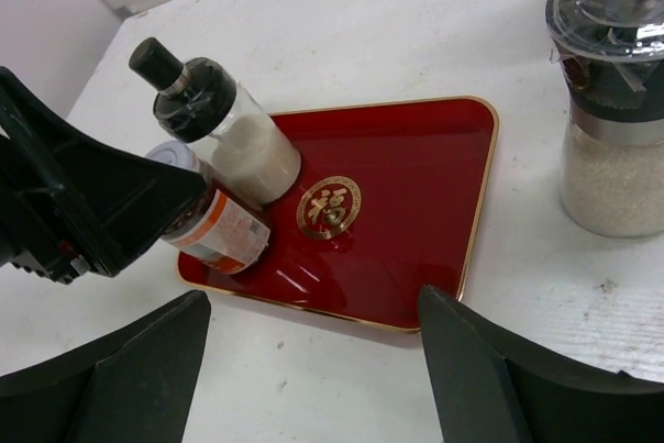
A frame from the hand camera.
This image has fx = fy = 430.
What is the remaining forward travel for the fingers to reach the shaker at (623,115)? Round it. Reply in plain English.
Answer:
Along the gripper's pointing direction, the shaker at (623,115) lies ahead of the fingertips by 2 inches.
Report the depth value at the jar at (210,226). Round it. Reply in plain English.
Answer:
The photo places the jar at (210,226) at a depth of 11 inches.
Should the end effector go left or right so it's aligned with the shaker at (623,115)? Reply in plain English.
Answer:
The lateral correction needed for the shaker at (623,115) is to the right.
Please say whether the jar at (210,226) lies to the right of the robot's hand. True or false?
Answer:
false
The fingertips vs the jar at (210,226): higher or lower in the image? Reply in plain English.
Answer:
The fingertips are lower in the image.
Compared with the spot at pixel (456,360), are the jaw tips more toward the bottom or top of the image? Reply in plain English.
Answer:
The jaw tips are nearer the top of the image than the spot at pixel (456,360).
